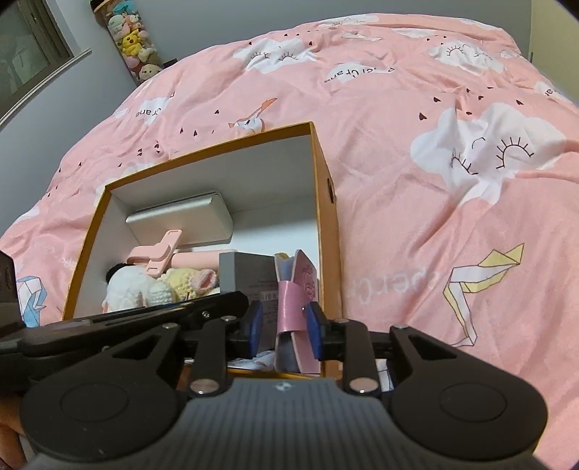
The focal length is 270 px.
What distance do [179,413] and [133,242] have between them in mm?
326

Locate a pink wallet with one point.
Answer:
(295,289)

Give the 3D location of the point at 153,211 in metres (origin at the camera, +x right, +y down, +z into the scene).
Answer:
(-0.152, -0.036, 0.303)

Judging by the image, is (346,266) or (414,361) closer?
(414,361)

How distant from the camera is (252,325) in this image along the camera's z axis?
0.325 feet

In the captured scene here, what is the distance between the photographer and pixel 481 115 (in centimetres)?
24.3

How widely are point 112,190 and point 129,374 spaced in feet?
1.04

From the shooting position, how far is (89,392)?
44mm

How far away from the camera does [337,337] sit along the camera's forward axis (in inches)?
3.61

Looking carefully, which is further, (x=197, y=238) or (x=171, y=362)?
(x=197, y=238)

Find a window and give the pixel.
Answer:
(29,47)

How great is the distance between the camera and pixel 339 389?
5.4 centimetres

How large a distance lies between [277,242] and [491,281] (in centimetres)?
21.5

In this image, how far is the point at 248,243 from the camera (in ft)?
0.99

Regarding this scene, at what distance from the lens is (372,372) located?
6.1 centimetres

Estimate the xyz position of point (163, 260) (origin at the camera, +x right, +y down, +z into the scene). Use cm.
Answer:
(-13.1, 2.3, 28.7)

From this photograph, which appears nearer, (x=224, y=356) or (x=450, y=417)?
(x=450, y=417)

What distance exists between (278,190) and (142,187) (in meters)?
0.16

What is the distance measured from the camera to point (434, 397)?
0.152 feet
